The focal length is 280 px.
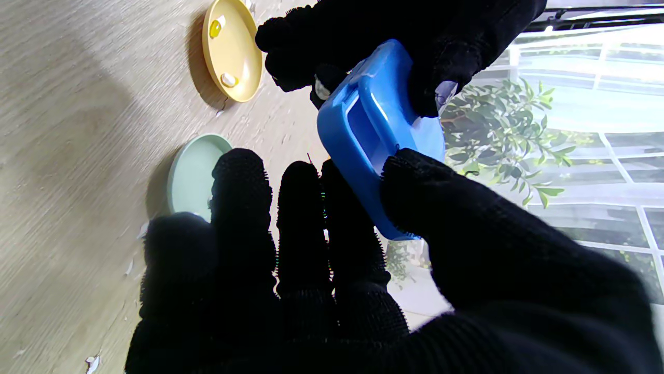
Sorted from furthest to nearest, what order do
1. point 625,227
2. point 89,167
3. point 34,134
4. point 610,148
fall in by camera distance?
1. point 610,148
2. point 625,227
3. point 89,167
4. point 34,134

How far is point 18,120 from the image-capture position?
146 mm

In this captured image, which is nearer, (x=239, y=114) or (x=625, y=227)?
(x=239, y=114)

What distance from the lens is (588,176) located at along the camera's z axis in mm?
559

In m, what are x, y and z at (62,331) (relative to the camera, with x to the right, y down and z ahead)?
(-0.165, 0.091, 0.177)

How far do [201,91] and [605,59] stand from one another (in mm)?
933

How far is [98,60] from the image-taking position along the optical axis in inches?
7.05

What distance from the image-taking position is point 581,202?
1.764 ft

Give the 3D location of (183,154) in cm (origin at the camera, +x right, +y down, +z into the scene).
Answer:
(-11.3, -2.8, 23.2)

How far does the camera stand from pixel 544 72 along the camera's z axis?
27.82 inches

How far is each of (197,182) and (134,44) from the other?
4.80 inches

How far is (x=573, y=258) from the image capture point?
0.049 meters

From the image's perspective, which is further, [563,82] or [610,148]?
[563,82]

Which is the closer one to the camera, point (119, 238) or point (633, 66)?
point (119, 238)

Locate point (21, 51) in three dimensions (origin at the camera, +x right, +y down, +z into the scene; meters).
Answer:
(-0.155, -0.071, 0.143)

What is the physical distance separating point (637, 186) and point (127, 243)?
805mm

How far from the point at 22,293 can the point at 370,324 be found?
19.5 centimetres

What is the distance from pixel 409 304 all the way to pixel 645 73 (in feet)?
2.483

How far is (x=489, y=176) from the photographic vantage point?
615mm

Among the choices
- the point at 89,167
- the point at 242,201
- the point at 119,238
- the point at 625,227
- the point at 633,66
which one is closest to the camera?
the point at 242,201

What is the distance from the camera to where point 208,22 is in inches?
9.91

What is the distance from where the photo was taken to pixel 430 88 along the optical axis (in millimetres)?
124

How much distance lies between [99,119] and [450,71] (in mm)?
211
